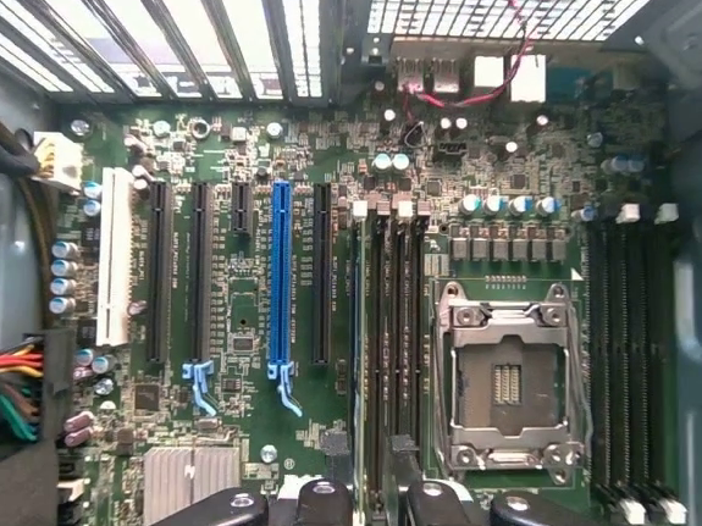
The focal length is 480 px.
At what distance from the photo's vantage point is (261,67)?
0.702ft

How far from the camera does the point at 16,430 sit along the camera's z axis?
206 millimetres

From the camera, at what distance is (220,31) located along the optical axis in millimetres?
181

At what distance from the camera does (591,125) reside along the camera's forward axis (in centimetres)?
26.1

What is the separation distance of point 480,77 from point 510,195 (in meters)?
0.06

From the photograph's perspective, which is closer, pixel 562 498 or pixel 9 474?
pixel 9 474

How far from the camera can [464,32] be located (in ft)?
0.72

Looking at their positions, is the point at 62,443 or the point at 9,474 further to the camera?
the point at 62,443

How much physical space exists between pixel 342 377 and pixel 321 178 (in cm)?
10.3

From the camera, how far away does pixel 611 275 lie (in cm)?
25.3

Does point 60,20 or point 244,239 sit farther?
point 244,239

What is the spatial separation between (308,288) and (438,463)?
4.36 inches

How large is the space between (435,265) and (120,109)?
184 millimetres

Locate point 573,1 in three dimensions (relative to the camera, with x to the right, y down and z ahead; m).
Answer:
(0.090, -0.106, 0.195)

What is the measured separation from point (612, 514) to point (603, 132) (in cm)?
19.6

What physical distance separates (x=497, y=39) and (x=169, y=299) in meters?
0.20

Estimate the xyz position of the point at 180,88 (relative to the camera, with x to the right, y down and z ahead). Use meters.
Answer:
(-0.084, -0.085, 0.233)

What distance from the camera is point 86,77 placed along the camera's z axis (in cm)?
22.0

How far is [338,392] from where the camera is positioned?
0.803 feet

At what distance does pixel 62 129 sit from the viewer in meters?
0.25

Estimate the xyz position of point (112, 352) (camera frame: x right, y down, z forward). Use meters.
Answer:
(-0.121, 0.045, 0.240)
